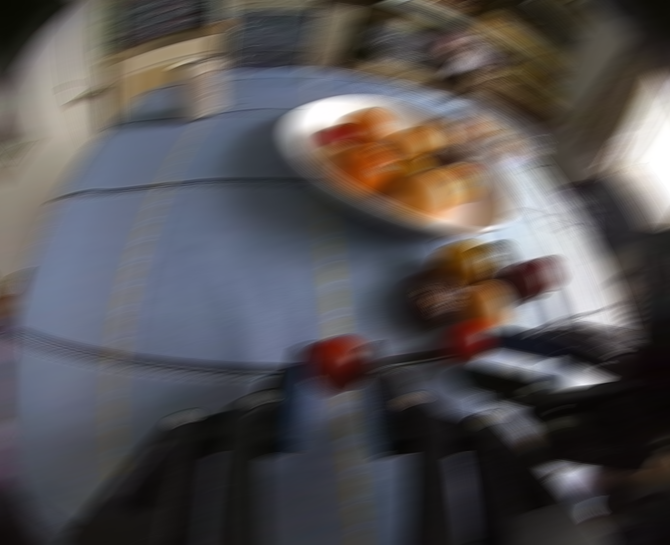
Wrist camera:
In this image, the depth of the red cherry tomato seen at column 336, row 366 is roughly 10.6 cm.
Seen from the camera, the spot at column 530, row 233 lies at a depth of 27.1 cm.
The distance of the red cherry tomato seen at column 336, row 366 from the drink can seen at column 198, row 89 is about 35.2 cm.
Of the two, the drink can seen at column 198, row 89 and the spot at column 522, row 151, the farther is the spot at column 522, row 151.
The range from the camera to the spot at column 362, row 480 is 12.1 cm.
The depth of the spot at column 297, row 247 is 18.9 cm.
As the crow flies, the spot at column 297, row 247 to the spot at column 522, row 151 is 52.8 cm.
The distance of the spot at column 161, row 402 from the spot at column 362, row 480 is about 13.1 cm.
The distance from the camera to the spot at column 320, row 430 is 13.3 cm.
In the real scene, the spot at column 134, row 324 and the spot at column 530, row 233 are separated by 43.5 cm, point to point.
